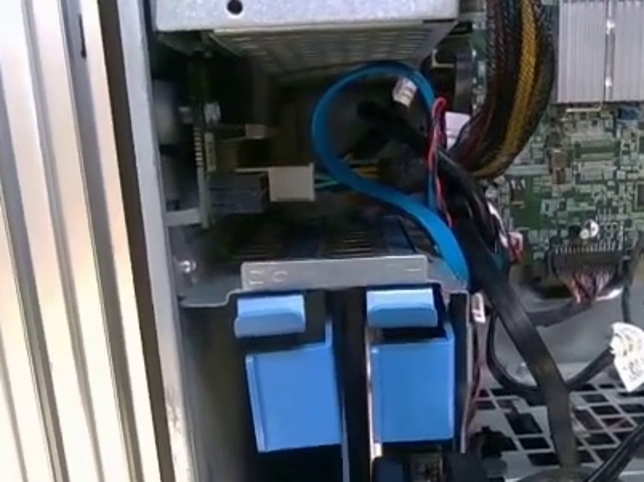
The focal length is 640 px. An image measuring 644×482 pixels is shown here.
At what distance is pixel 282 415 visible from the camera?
0.512 ft

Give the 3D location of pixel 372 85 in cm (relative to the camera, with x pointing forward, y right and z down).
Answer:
(22.5, 1.8, -5.4)

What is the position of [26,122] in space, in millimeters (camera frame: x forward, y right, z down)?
(308, -136, -54)

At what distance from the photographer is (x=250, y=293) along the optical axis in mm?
153

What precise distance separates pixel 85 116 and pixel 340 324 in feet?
0.65

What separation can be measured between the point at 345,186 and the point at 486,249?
0.166 feet

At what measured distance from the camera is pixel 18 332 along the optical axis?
0.33m

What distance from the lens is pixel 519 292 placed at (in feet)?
0.95

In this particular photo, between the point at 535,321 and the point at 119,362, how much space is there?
0.21 meters

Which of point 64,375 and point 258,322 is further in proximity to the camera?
point 64,375

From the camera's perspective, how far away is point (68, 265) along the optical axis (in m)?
0.32

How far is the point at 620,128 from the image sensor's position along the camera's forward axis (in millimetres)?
272

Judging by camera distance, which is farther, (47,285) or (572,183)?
(47,285)

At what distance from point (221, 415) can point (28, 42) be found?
21.3 centimetres

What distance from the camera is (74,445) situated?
0.33 meters

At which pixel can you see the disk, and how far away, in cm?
(346, 383), 17.1 cm

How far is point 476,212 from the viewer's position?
204 mm
